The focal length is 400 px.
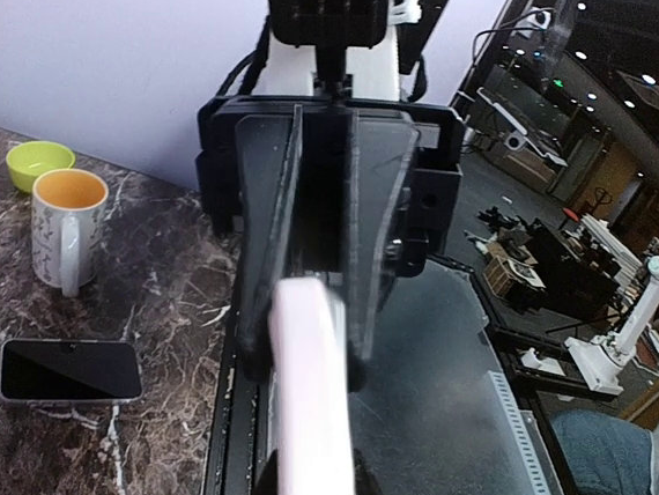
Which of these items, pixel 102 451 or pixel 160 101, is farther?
pixel 160 101

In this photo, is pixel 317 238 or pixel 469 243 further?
pixel 469 243

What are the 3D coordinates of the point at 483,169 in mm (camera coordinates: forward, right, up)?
(6123, 2541, 1280)

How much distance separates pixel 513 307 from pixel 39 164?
3107mm

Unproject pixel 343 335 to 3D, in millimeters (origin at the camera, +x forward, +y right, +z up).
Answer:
(85, 3, -19)

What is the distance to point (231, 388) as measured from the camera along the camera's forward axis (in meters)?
0.411

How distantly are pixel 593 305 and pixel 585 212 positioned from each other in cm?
250.0

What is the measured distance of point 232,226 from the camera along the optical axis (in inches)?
6.70

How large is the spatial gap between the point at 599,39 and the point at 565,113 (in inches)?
47.06

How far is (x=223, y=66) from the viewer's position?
649 mm

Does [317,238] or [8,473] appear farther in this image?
[8,473]

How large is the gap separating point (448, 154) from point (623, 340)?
2.910 feet

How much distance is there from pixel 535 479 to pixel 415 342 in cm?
29.9

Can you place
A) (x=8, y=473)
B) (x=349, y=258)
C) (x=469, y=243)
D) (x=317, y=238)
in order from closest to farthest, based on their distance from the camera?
(x=349, y=258) < (x=317, y=238) < (x=8, y=473) < (x=469, y=243)

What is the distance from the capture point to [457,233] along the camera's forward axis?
135.21 inches

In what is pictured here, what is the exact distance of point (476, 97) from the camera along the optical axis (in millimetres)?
671

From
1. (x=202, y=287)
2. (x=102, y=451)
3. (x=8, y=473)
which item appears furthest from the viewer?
(x=202, y=287)

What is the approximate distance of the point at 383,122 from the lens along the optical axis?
0.419 ft

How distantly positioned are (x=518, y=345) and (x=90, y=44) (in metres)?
1.041

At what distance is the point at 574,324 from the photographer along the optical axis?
10.500 feet

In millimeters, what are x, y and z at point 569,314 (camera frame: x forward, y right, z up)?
(3260, 2277, -613)

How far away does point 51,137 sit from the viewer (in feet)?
2.205

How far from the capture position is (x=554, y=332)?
2880 millimetres
